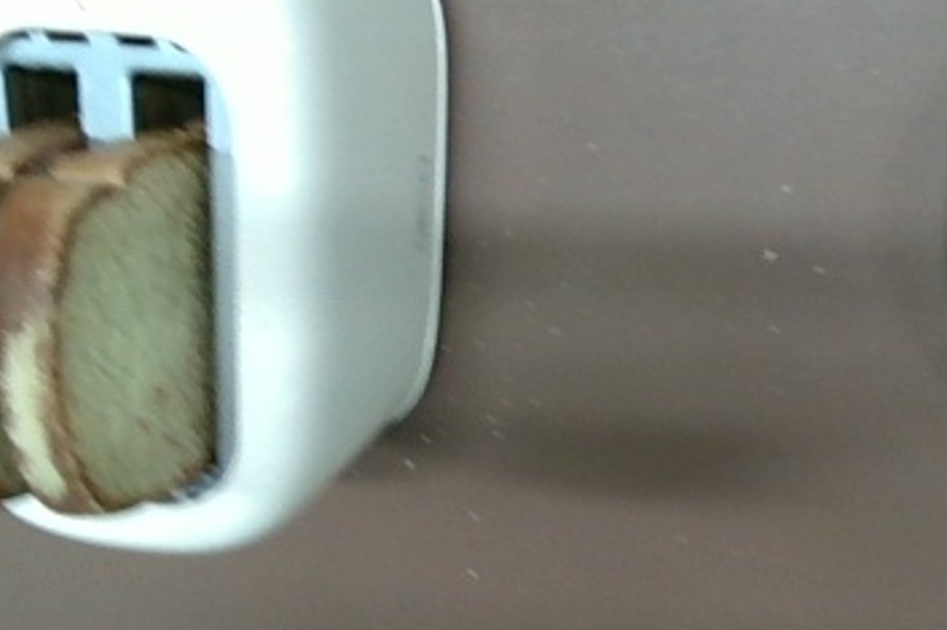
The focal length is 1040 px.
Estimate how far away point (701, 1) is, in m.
0.439
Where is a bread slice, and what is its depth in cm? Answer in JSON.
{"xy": [103, 245], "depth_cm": 27.7}
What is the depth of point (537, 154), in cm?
46.3
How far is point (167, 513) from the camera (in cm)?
34.4
